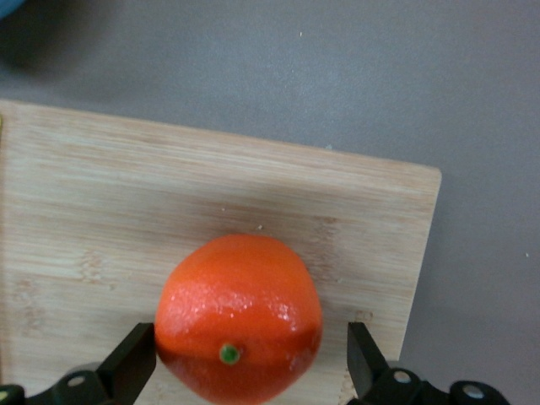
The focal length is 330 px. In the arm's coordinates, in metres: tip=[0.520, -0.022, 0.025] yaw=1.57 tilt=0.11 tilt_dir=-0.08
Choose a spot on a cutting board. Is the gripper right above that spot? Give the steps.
Cutting board: at (111, 197)
Where the gripper would land: (252, 329)
Error right in the image ≈ -0.073 m
Error up in the image ≈ 0.066 m
Image right, in the arm's axes = (cos(yaw), sin(yaw)) = (cos(1.57), sin(1.57)) = (0.001, 1.000)
Image up, in the arm's axes = (-sin(yaw), cos(yaw)) = (-1.000, 0.001)
Move = error right × image right + error up × image up = -0.073 × (0.001, 1.000) + 0.066 × (-1.000, 0.001) = (-0.066, -0.073) m
Target = tip + move = (0.520, -0.022) + (-0.066, -0.073) = (0.454, -0.095) m
Length of the move = √((-0.066)² + (-0.073)²) = 0.098 m
Lined up (within 0.02 m)? 0.098 ≥ 0.02, so no
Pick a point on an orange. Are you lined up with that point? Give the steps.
Orange: at (239, 316)
Where the gripper would land: (252, 329)
Error right in the image ≈ -0.002 m
Error up in the image ≈ 0.029 m
Image right, in the arm's axes = (cos(yaw), sin(yaw)) = (cos(1.57), sin(1.57)) = (0.001, 1.000)
Image up, in the arm's axes = (-sin(yaw), cos(yaw)) = (-1.000, 0.001)
Move = error right × image right + error up × image up = -0.002 × (0.001, 1.000) + 0.029 × (-1.000, 0.001) = (-0.029, -0.002) m
Target = tip + move = (0.520, -0.022) + (-0.029, -0.002) = (0.491, -0.024) m
Length of the move = √((-0.029)² + (-0.002)²) = 0.029 m
Lined up (within 0.02 m)? 0.029 ≥ 0.02, so no
